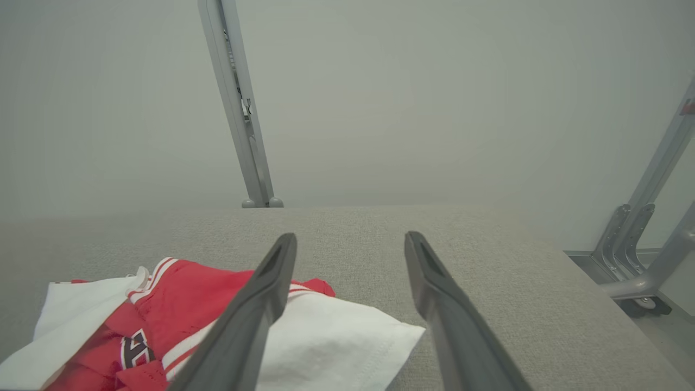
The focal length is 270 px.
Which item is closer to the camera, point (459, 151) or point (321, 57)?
point (321, 57)

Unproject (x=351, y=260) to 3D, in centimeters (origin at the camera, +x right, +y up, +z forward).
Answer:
(0.6, -5.2, 32.1)

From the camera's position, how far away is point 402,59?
1.845ft

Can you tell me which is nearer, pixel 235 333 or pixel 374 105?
pixel 235 333

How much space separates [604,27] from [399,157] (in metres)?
0.471

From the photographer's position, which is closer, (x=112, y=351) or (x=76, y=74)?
(x=112, y=351)

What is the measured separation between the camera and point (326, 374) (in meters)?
0.164

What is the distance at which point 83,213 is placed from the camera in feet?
2.680

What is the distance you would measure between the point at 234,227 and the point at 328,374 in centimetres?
29.4

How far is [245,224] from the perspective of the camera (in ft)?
1.340

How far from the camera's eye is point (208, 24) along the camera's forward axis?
21.48 inches

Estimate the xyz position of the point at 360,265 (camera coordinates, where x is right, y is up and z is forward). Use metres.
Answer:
(0.017, -0.057, 0.314)

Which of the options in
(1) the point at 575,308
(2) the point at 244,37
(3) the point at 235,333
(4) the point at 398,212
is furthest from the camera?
(2) the point at 244,37

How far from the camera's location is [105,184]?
759mm

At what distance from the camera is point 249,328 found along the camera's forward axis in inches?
2.64

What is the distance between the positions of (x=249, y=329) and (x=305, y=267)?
24.7cm

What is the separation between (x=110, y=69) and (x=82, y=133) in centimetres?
21.1

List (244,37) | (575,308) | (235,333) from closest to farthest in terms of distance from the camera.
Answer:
1. (235,333)
2. (575,308)
3. (244,37)

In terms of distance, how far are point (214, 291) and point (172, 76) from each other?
62.2cm

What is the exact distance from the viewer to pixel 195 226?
408mm

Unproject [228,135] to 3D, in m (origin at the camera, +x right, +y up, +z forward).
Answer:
(-0.292, 0.204, 0.669)

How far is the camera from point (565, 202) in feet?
2.297

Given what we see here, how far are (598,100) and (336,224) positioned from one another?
64.7 cm
